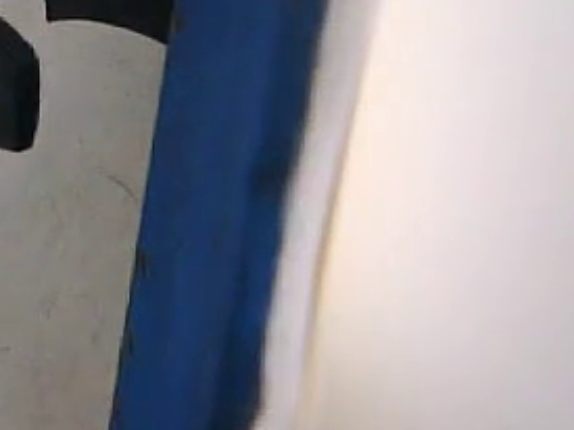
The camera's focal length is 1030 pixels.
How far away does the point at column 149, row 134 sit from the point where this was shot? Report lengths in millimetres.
340 millimetres.
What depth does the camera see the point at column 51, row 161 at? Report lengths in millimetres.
389 millimetres.
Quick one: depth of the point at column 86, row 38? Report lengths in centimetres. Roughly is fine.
41 centimetres.
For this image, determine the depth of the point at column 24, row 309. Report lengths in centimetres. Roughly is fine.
36 centimetres.
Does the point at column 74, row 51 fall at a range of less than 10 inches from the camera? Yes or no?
No.
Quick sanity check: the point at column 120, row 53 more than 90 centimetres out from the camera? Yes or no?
No.
